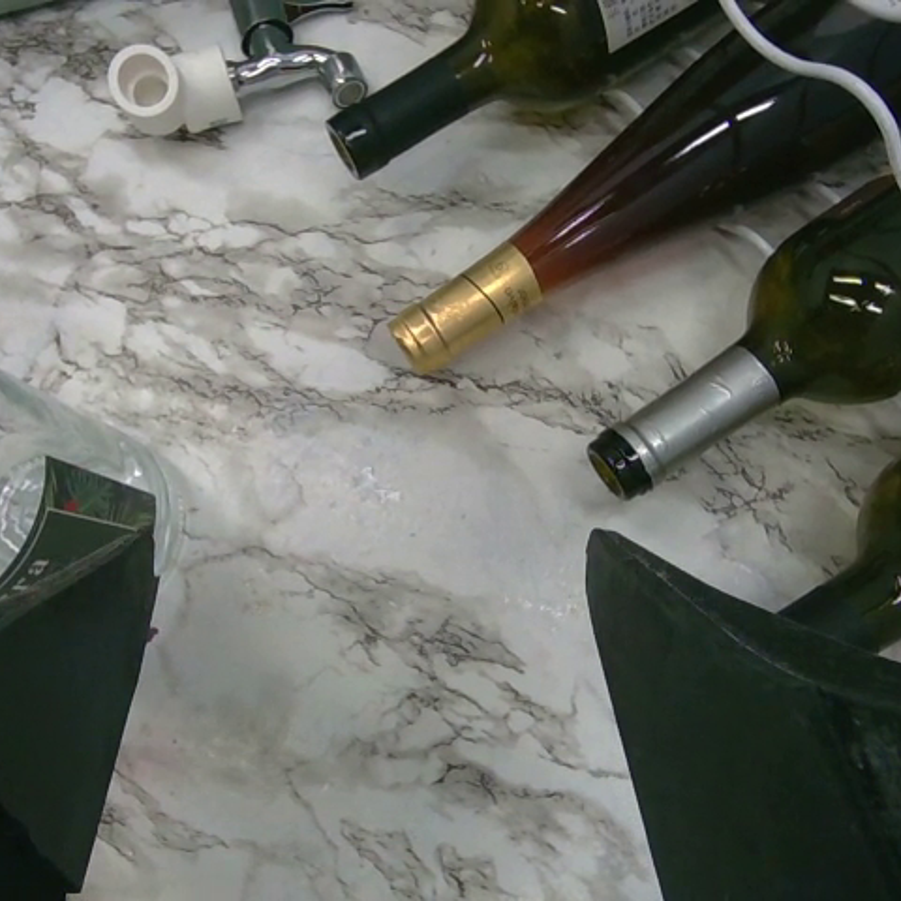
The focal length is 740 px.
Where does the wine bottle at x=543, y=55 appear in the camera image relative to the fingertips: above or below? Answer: Above.
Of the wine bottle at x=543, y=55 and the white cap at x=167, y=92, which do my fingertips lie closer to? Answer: The wine bottle.
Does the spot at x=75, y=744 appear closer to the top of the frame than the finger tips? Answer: No.
